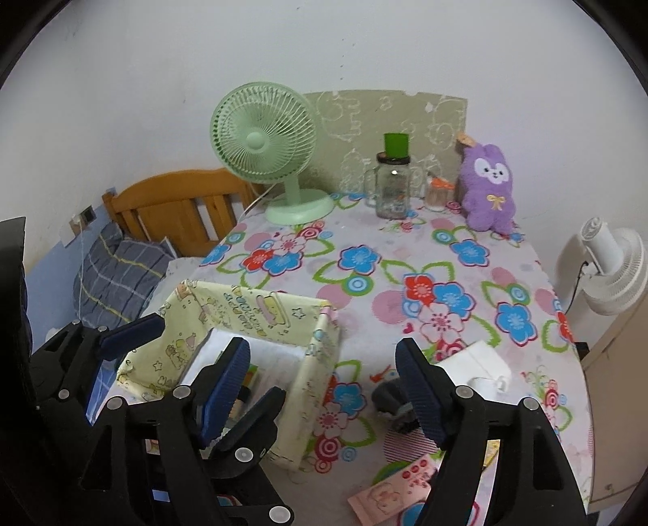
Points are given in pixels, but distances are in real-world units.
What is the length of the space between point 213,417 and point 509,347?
35.1 centimetres

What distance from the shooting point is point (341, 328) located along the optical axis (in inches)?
12.93

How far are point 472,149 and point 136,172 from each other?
1.17 metres

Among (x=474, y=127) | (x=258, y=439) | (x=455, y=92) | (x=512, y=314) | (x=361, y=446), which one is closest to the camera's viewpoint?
(x=258, y=439)

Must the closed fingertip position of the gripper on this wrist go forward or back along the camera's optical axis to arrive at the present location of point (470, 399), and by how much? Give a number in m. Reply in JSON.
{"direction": "back", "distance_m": 0.062}

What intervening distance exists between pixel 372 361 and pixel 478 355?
0.13m

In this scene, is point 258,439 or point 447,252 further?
point 447,252

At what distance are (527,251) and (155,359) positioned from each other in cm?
67.1

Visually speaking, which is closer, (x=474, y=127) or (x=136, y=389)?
(x=136, y=389)

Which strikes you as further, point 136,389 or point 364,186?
point 364,186

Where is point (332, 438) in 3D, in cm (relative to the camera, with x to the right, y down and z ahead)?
(1.1, 16.7, 22.0)

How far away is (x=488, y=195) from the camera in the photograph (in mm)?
427

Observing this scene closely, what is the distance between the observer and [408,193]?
48.1 cm

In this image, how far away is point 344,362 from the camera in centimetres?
28.8

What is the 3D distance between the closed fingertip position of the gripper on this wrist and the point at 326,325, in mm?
92

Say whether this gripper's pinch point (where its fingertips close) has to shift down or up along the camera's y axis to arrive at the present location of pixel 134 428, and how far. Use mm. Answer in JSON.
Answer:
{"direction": "down", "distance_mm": 18}

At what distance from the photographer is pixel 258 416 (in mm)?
93

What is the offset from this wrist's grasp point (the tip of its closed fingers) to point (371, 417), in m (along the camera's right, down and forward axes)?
(0.051, 0.113, 0.103)

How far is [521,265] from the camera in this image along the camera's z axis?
370 millimetres

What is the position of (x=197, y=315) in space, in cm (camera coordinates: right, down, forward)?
(-16.5, 5.1, 30.0)

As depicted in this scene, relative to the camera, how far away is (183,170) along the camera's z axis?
2.316 ft

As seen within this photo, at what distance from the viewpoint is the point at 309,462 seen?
0.660 feet

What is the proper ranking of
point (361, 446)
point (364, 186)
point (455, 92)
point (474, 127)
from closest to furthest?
point (361, 446) < point (455, 92) < point (474, 127) < point (364, 186)

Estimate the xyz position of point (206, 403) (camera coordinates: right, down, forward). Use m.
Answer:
(-0.039, 0.043, 0.071)

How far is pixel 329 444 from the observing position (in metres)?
0.21

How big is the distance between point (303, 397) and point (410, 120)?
602mm

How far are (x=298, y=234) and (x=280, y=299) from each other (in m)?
0.30
